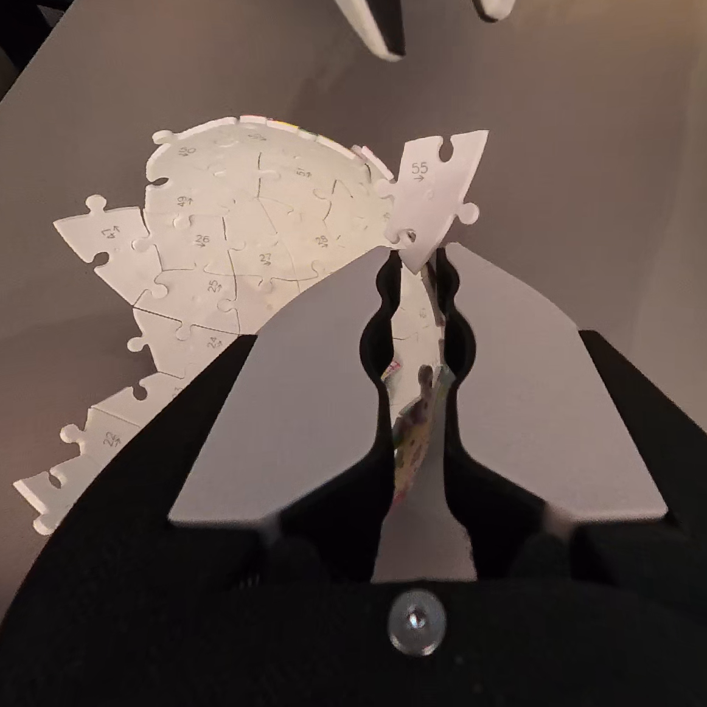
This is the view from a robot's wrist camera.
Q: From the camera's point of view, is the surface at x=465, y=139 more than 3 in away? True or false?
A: true
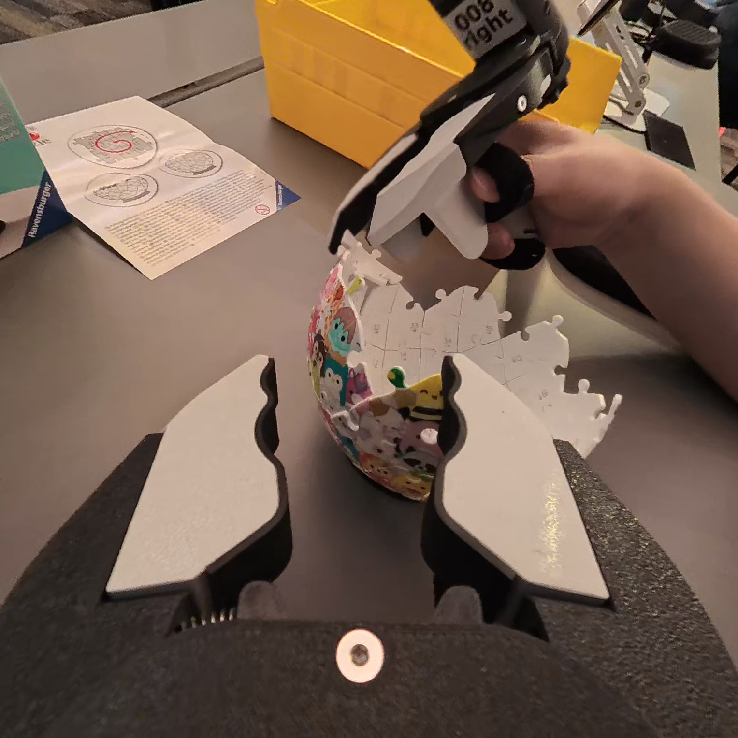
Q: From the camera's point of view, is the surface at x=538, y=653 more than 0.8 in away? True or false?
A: true
